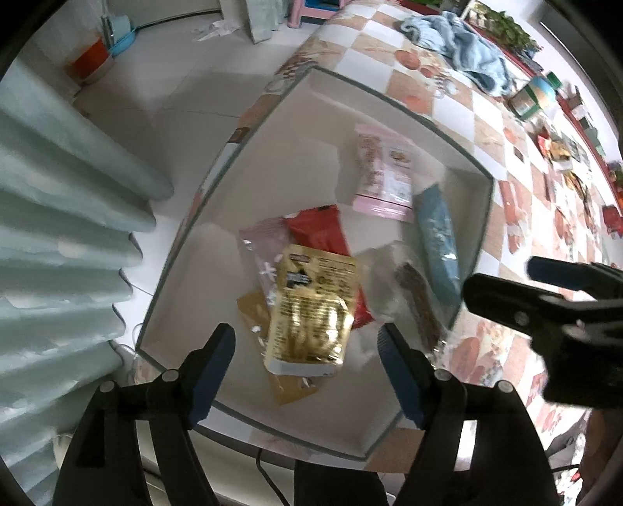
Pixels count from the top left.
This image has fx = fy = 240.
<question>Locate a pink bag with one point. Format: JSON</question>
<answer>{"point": [382, 171]}</answer>
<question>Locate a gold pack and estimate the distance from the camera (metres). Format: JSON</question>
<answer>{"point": [311, 315], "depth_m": 0.138}</answer>
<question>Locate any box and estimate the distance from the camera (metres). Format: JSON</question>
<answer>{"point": [272, 116], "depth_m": 0.150}</answer>
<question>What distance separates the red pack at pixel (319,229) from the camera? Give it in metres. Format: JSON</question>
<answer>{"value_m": 0.152}</answer>
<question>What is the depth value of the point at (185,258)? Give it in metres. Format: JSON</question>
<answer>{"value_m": 0.150}</answer>
